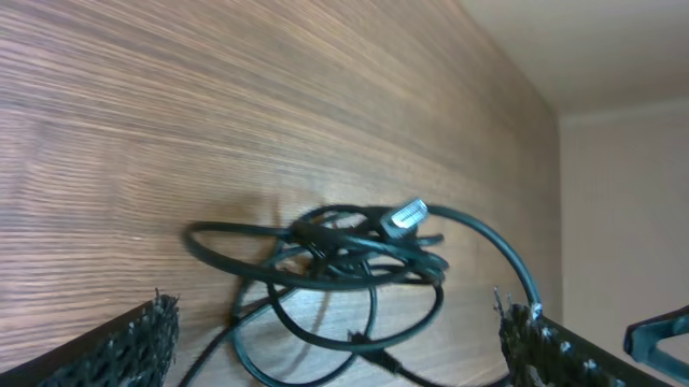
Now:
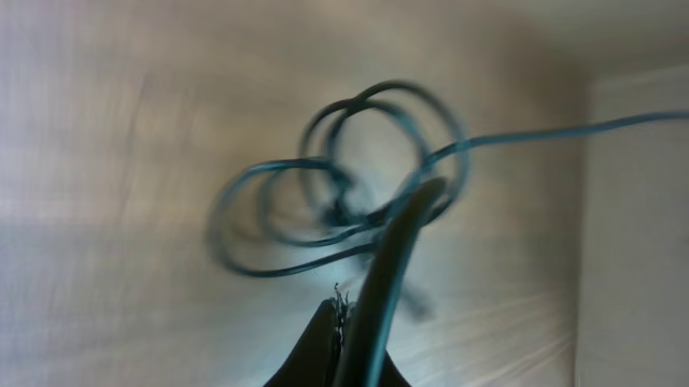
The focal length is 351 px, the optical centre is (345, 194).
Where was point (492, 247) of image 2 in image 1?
[483, 301]
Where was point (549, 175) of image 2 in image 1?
[529, 215]
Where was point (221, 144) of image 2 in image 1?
[160, 212]
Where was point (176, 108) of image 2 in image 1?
[91, 164]
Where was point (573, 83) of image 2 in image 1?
[543, 121]
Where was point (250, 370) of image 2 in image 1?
out of view
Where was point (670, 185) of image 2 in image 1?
[640, 222]
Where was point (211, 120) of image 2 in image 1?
[146, 180]
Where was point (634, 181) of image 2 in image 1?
[606, 217]
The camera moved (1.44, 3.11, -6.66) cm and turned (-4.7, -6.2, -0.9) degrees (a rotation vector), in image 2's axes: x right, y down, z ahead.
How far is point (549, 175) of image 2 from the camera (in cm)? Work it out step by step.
In image 1: (529, 215)
Lens distortion: small
Corrected for the turn = (529, 215) rotated by (4.7, 6.2, 0.9) degrees = (580, 190)
Disparity in x = 580 - 549 = 31 px
Pixels from centre = 580 - 345 = 235 px
Depth = (focal length × move right - pixels from centre × move ahead) / disparity = (351 × 1.44 - 235 × (-6.66)) / 31 = (505.44 - (-1565.1)) / 31 = 2070.54 / 31 = 66.8 cm
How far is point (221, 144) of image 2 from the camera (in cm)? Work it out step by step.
In image 1: (160, 212)
Lens distortion: small
Corrected for the turn = (160, 212) rotated by (4.7, 6.2, 0.9) degrees = (206, 181)
Disparity in y = 181 - 144 = 37 px
Pixels from centre = 181 - 194 = -13 px
Depth = (focal length × move down - pixels from centre × move ahead) / disparity = (351 × 3.11 - (-13) × (-6.66)) / 37 = (1091.61 - 86.58) / 37 = 1005.03 / 37 = 27.2 cm
